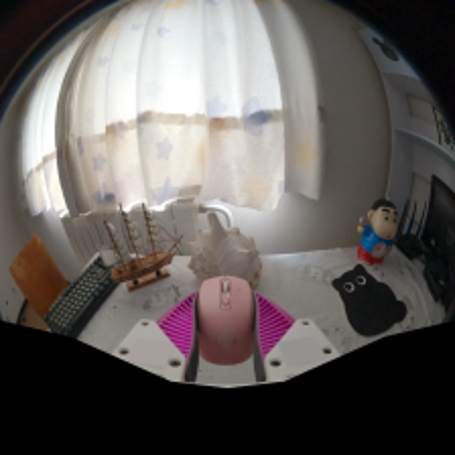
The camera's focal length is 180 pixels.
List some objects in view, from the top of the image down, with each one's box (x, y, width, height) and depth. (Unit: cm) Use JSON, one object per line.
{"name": "white radiator", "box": [61, 199, 173, 67], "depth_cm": 71.4}
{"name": "wooden model ship", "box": [104, 203, 77, 87], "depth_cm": 41.4}
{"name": "large white seashell", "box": [189, 213, 73, 75], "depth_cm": 38.6}

